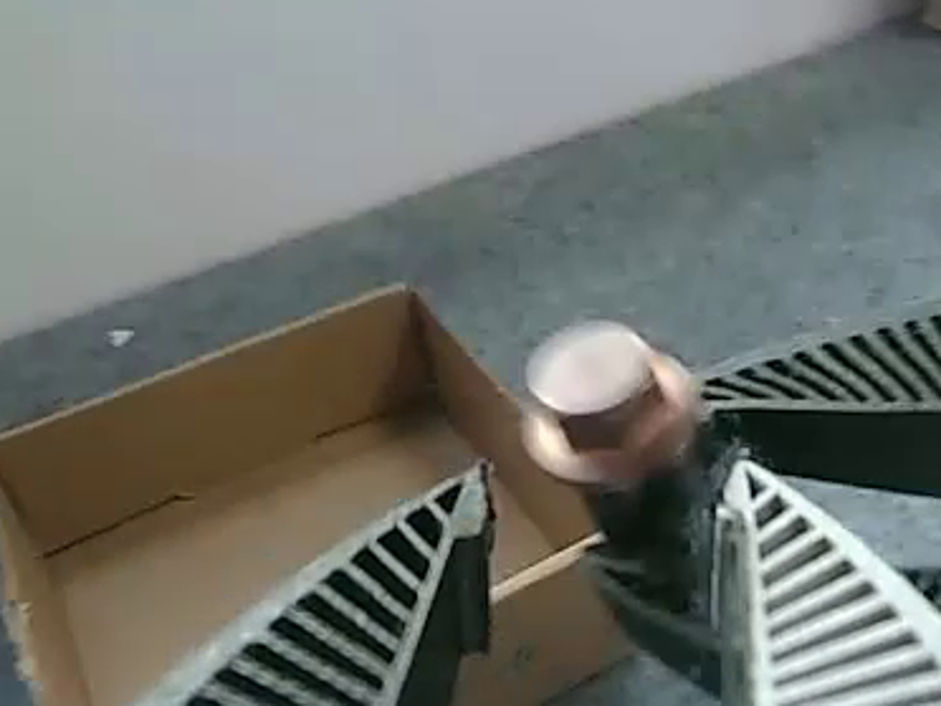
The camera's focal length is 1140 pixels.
How wide is the copper bolt seen at [613, 418] from the gripper's point of view (cm)?
=> 2.1 cm.
Along the viewing direction, how far away is the copper bolt seen at [613, 418] (cm)?
=> 13.6 cm.
